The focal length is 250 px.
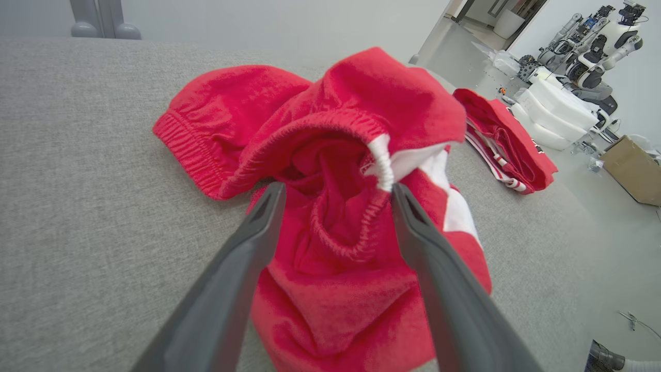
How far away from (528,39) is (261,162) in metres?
4.480

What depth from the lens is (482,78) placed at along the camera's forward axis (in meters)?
2.334

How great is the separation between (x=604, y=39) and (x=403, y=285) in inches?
121.77

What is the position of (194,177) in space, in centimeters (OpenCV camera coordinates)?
(-8.1, 0.0, 14.8)

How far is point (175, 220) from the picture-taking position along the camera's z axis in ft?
0.450

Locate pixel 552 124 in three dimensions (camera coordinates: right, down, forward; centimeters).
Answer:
(140.5, -33.6, 156.9)

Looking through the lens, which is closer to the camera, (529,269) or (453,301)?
(453,301)

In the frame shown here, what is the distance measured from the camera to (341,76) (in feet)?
0.402

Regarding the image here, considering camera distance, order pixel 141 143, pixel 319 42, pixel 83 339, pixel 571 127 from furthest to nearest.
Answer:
pixel 571 127
pixel 319 42
pixel 141 143
pixel 83 339

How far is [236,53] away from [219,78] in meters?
0.154

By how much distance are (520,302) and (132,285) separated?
0.891 feet

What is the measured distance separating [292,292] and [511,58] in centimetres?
394.3

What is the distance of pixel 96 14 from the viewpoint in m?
0.423

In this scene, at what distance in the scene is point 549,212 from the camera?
1.069 feet

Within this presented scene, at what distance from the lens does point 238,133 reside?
0.517ft

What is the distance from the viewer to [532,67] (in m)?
2.685

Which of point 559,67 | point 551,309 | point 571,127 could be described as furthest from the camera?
point 559,67

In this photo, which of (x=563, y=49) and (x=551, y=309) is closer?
(x=551, y=309)

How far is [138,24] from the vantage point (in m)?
0.470

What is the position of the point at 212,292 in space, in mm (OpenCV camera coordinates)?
(-30, 29, 62)

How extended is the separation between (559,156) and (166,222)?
223.6cm

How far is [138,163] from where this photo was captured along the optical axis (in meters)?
0.150

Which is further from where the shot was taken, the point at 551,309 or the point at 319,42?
the point at 319,42
